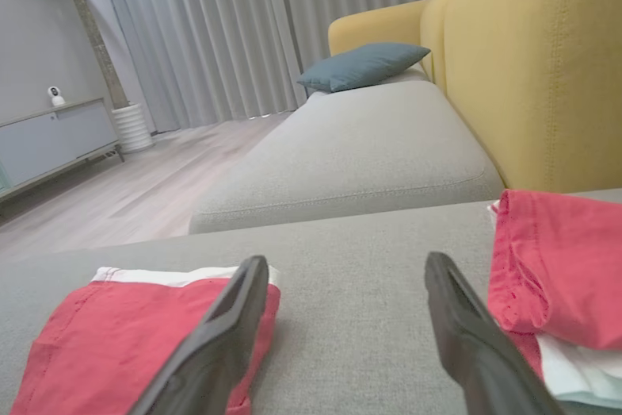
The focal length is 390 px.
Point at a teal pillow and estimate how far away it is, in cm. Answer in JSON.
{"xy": [370, 63], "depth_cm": 163.3}
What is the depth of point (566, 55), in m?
0.459
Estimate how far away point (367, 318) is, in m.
0.271
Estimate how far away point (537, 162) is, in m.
0.545
